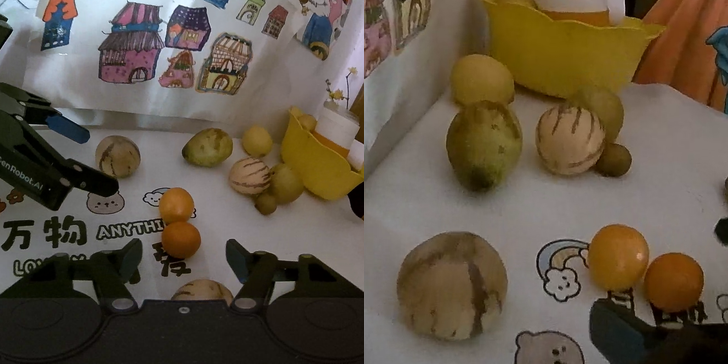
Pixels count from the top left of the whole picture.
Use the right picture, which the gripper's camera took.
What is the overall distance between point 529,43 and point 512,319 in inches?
11.40

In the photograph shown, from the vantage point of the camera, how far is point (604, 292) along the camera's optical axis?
21.2 cm

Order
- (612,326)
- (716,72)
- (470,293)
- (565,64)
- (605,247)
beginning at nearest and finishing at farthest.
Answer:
(612,326) < (470,293) < (605,247) < (565,64) < (716,72)

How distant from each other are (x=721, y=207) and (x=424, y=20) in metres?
0.280

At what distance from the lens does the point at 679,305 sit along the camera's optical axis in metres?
0.200

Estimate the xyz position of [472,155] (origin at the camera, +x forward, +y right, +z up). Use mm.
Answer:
(247, -45, 17)

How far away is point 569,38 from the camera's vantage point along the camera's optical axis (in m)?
0.370

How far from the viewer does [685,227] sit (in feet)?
0.934

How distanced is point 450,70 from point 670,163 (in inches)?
9.29

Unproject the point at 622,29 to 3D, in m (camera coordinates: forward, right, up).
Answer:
(0.360, 0.075, 0.142)

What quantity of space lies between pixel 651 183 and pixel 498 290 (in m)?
0.205

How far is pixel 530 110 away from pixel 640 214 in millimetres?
171

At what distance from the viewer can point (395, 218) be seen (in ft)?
0.729

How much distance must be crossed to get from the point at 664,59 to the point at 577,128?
573 millimetres

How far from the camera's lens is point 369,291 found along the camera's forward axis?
174 mm

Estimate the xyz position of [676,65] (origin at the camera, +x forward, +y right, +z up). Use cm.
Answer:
(77.5, 27.0, 23.5)

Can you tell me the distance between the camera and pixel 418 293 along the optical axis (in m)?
0.149

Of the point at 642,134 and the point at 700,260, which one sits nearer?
the point at 700,260

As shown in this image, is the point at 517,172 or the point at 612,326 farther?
the point at 517,172

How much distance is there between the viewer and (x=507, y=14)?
1.253 feet

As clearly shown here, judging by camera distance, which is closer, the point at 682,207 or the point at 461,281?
the point at 461,281

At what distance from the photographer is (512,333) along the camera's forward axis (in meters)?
0.176

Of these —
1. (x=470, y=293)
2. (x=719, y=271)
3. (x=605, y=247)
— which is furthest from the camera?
(x=719, y=271)
